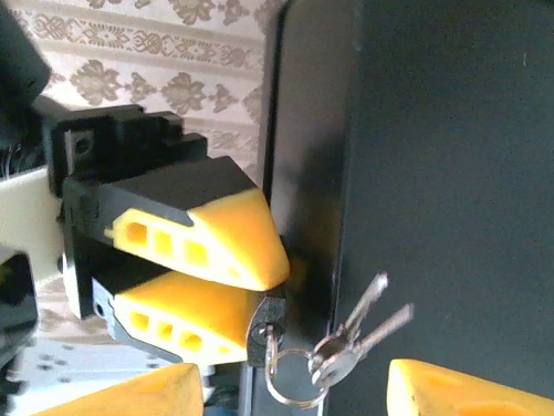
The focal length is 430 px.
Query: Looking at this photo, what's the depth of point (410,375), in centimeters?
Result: Approximately 8.0 cm.
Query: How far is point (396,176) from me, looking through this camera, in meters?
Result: Approximately 0.153 m.
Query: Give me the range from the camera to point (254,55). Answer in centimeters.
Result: Approximately 73.3 cm.
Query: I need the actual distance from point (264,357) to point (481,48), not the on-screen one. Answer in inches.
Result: Approximately 5.4 in.
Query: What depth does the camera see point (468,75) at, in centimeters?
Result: Approximately 15.7 cm.
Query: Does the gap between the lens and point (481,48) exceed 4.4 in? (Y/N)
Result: Y.
